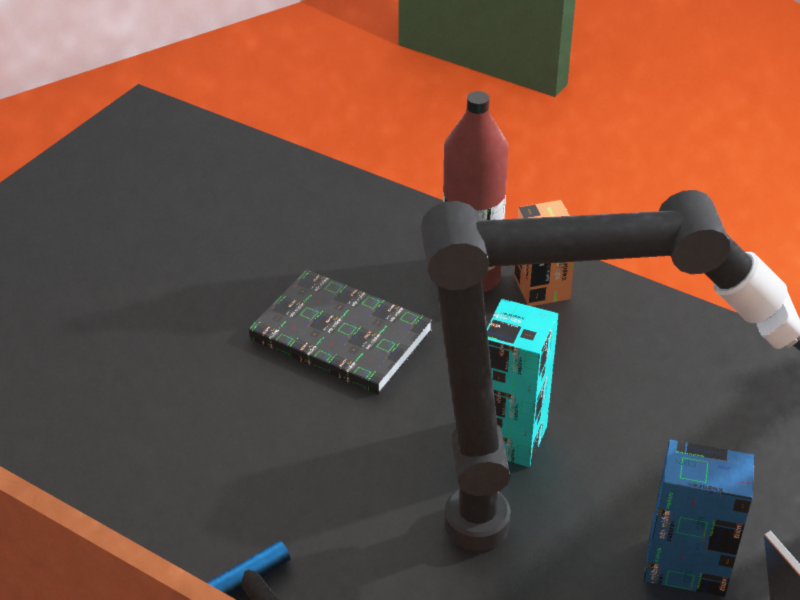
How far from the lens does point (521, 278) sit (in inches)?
74.40

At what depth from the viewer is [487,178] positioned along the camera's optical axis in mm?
1762

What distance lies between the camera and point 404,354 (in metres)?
1.792

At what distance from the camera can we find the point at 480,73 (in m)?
3.995

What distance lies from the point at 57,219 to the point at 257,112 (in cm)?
186.7

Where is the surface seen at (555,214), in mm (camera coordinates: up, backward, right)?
(120, -1827, 218)

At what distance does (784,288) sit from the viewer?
1.382 metres

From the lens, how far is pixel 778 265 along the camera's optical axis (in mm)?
3328

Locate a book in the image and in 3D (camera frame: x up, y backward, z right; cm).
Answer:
[341, 330], at (-4.2, -181.7, -8.1)

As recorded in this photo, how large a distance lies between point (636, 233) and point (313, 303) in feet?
2.169

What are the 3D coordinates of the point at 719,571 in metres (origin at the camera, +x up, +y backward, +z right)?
(-0.309, -1.484, 0.363)

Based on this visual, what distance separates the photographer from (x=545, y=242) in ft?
4.212

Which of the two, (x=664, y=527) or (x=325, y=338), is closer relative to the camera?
(x=664, y=527)

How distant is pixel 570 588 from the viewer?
1524mm

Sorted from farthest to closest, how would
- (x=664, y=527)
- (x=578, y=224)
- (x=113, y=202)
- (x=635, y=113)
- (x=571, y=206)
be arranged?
(x=635, y=113)
(x=571, y=206)
(x=113, y=202)
(x=664, y=527)
(x=578, y=224)

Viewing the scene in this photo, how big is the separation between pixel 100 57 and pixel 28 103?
276mm

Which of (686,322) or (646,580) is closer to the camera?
(646,580)

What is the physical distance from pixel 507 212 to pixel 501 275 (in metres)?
1.582
